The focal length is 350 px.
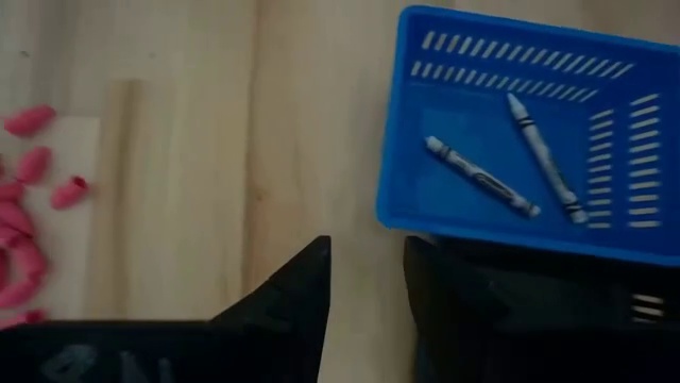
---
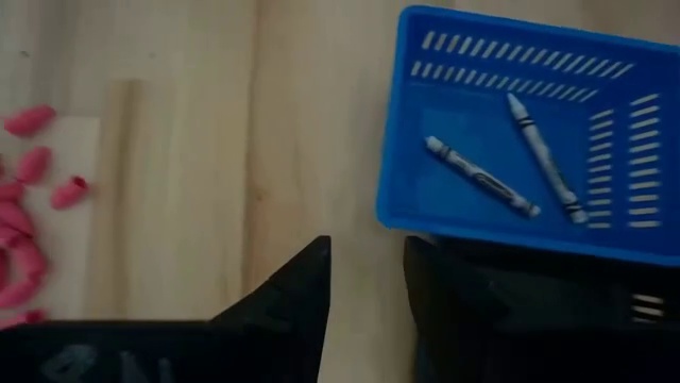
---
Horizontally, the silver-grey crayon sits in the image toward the right.
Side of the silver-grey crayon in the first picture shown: right.
